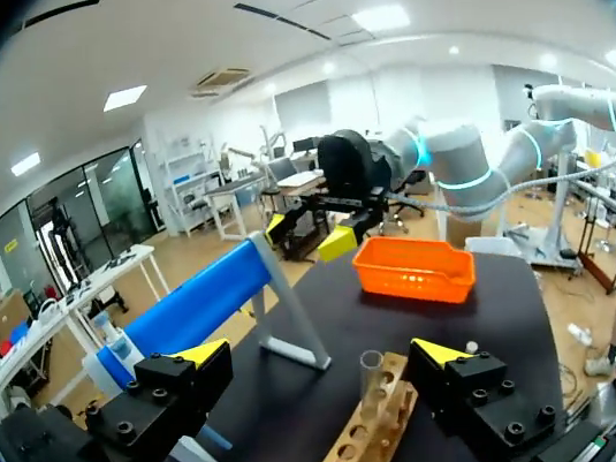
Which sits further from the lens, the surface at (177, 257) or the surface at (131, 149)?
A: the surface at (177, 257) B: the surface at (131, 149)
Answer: B: the surface at (131, 149)
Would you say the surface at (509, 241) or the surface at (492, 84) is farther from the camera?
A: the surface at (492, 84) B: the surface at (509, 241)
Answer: A: the surface at (492, 84)
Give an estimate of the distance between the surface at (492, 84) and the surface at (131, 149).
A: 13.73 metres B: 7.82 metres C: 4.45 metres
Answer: B: 7.82 metres
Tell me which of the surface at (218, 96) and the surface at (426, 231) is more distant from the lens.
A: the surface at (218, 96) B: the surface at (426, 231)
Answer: A: the surface at (218, 96)
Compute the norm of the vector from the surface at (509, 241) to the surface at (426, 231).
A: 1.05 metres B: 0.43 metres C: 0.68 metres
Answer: A: 1.05 metres
